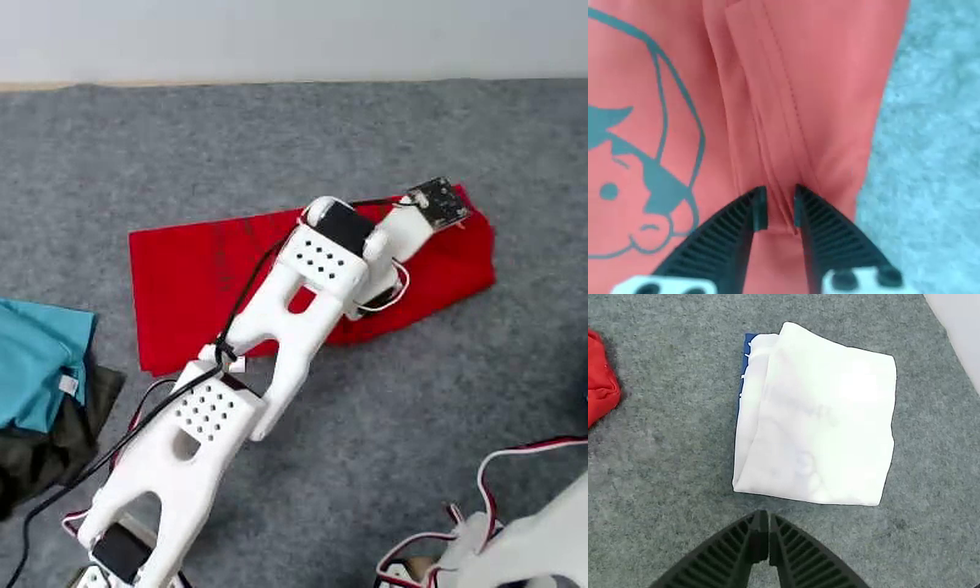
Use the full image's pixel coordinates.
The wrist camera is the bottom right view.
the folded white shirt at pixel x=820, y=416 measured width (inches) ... 5.9
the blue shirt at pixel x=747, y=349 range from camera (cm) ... 34.4
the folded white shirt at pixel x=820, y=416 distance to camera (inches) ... 12.0
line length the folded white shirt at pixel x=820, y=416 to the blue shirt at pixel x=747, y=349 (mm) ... 113
